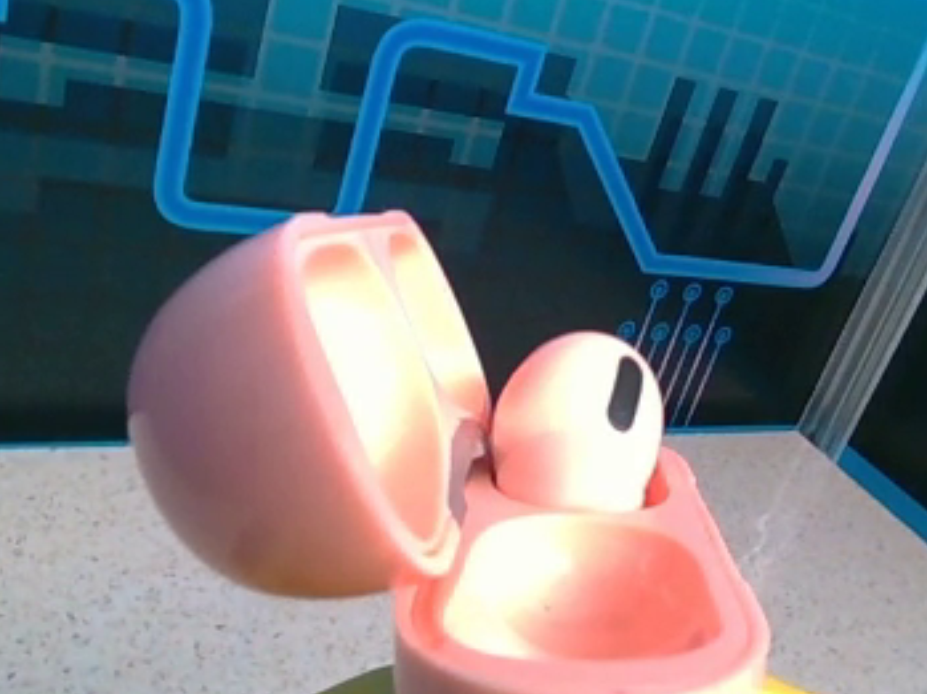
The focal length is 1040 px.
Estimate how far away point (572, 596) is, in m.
0.068
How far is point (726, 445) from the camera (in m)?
0.927
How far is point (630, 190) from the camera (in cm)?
78.9
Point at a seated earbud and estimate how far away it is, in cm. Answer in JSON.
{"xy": [577, 424], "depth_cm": 8.1}
